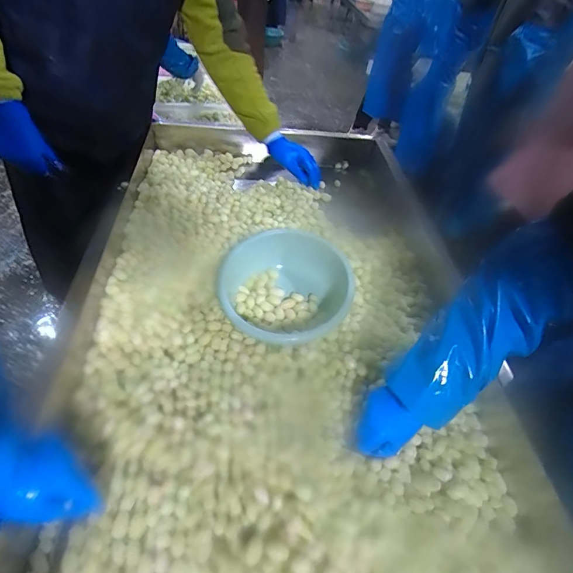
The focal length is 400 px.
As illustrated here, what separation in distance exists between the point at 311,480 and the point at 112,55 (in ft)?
2.812

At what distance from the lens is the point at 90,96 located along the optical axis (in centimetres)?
79.6

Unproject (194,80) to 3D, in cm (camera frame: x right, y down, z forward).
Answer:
(-46.5, -104.0, 199.7)

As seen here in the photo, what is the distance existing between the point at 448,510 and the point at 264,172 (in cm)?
92.5

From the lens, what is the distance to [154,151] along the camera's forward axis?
1.112m

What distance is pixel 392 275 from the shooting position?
885mm

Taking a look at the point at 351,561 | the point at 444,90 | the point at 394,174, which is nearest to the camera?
the point at 351,561

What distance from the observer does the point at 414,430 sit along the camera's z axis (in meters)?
0.558

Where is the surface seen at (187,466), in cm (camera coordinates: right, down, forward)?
(-13.7, 25.0, 54.8)

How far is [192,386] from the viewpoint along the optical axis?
0.698 m

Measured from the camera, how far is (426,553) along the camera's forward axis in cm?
51.0

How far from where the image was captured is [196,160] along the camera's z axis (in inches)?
44.59

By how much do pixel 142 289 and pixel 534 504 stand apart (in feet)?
2.385

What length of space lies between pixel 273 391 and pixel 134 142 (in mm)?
626

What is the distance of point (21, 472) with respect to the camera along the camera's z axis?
42.3 cm

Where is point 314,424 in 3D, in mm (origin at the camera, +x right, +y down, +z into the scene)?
(46, 225, 644)

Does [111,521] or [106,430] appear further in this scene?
[106,430]

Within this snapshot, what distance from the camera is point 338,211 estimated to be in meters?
1.127

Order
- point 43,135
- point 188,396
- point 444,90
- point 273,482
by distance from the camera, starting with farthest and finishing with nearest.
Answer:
point 444,90
point 43,135
point 188,396
point 273,482

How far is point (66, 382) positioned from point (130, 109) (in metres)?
0.584

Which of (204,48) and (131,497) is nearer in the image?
(131,497)

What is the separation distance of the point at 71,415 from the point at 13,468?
17.3 cm

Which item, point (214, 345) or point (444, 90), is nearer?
point (214, 345)
